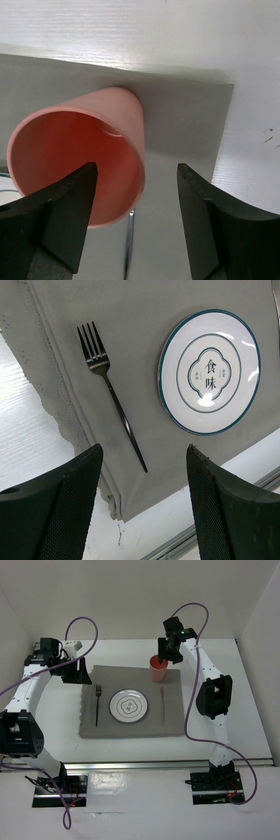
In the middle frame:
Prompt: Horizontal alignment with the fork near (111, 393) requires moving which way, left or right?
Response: left

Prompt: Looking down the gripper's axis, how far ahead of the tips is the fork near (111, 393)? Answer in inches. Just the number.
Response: 5.2

